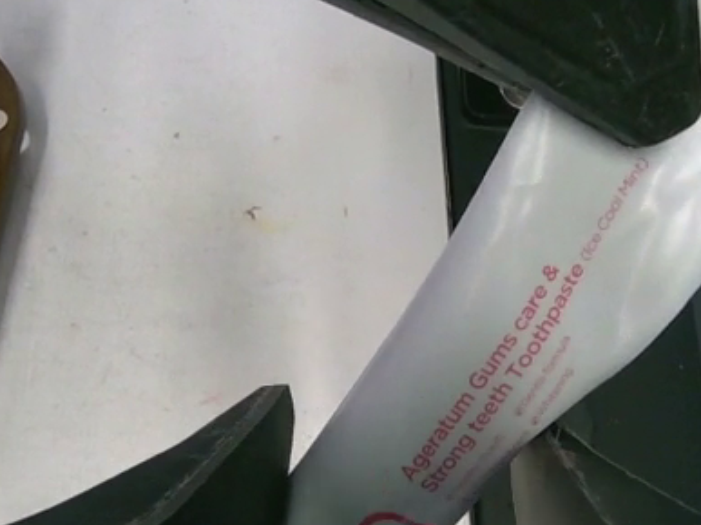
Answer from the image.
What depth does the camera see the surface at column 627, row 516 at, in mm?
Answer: Somewhere near 78 millimetres.
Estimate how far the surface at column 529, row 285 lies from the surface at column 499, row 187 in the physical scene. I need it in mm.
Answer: I get 15 millimetres.
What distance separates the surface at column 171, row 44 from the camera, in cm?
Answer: The surface at column 171, row 44 sits about 42.5 centimetres away.
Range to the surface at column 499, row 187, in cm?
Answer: Around 10.4 centimetres.
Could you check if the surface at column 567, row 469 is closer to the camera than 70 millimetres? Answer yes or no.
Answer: no
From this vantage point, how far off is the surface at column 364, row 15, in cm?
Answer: I'd estimate 10.2 centimetres.
